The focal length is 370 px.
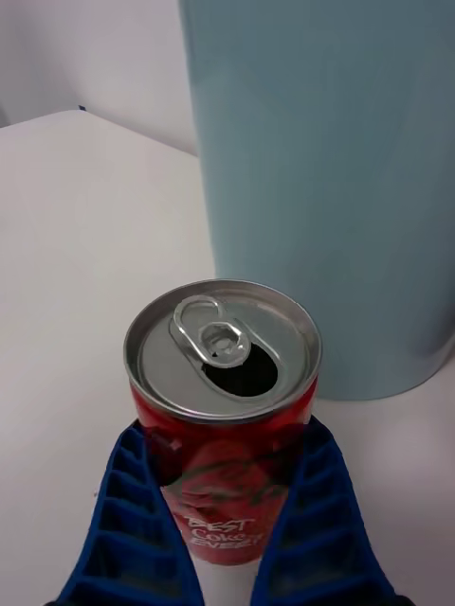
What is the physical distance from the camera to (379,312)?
0.510ft

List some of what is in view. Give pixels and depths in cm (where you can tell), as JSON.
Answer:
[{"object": "light blue bin", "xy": [333, 169], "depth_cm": 11.7}, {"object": "can", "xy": [223, 353]}]

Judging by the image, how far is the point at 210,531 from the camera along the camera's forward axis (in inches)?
4.98

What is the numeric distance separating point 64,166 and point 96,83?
0.672 feet

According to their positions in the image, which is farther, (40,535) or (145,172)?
(145,172)

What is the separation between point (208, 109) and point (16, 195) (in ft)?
1.180

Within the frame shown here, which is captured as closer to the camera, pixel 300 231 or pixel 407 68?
pixel 407 68

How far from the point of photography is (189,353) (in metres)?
0.107

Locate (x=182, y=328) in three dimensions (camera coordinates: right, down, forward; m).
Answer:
(-0.012, 0.007, 0.110)

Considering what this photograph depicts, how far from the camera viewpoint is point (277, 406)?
0.094 meters

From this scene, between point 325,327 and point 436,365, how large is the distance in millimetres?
80

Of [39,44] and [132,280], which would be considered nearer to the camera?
[132,280]

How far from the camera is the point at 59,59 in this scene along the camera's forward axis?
63.2 cm

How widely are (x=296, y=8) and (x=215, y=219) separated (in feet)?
0.301

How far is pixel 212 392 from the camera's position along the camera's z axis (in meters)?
0.098

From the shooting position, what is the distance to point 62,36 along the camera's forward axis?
584mm

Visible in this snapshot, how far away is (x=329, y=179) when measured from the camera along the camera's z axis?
0.391 ft

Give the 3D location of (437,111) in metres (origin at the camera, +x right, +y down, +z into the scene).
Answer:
(0.057, -0.052, 0.099)
